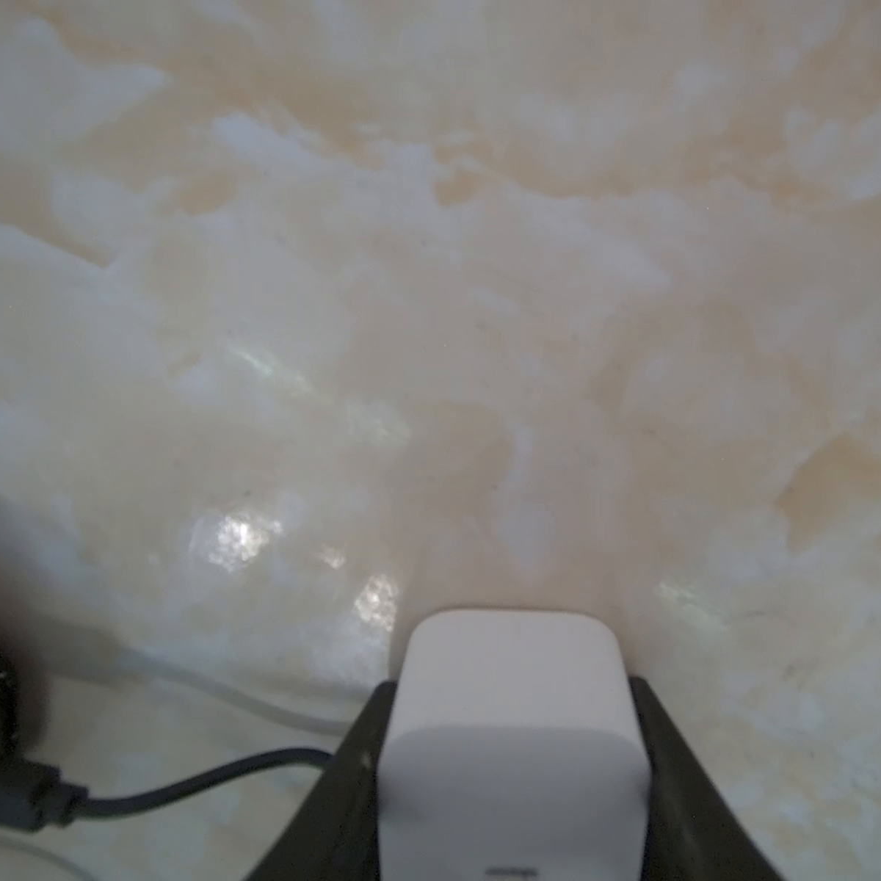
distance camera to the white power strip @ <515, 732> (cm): 6.9
